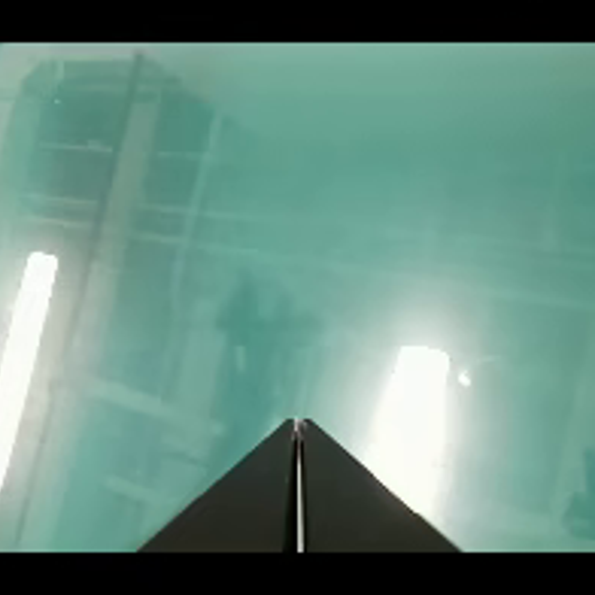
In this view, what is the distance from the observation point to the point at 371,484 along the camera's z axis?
126 millimetres

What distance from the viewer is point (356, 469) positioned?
133 mm

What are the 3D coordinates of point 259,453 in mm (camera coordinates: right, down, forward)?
(-8, 32, 141)

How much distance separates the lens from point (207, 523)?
0.110 m

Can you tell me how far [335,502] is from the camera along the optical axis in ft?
0.388

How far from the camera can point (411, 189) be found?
1.351ft

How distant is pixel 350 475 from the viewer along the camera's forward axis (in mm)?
130

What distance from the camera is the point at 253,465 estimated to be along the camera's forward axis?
13.4 centimetres

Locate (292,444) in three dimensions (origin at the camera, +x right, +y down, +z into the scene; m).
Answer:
(-0.001, 0.031, 0.147)

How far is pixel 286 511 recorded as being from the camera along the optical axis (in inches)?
5.17

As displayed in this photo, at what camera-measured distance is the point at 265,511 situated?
11.5 centimetres
